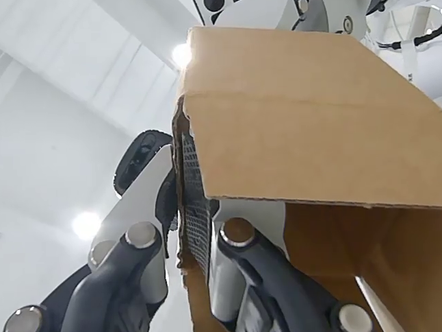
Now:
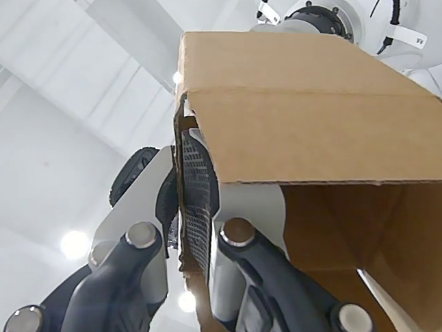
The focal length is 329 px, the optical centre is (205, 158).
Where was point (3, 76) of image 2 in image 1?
[4, 61]
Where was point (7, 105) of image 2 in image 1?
[10, 91]
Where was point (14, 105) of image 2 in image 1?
[17, 90]
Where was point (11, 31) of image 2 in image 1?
[8, 15]
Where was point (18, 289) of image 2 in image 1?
[35, 270]
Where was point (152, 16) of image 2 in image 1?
out of view
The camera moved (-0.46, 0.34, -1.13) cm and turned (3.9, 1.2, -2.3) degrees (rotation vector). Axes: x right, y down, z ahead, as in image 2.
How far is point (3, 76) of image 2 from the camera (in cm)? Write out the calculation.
In image 1: (4, 61)
Lens distortion: small
With the camera's turn undone = (4, 61) rotated by (-3.9, -1.2, 2.3) degrees = (2, 76)
Parallax in x = 2 - 3 = -1 px, too small to triangulate
Estimated depth ≈ 282.7 cm
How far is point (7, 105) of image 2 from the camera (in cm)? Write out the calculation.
In image 1: (10, 91)
Lens distortion: small
With the camera's turn undone = (10, 91) rotated by (-3.9, -1.2, 2.3) degrees = (5, 105)
Parallax in x = 5 - 7 = -2 px, too small to triangulate
Estimated depth ≈ 285.6 cm
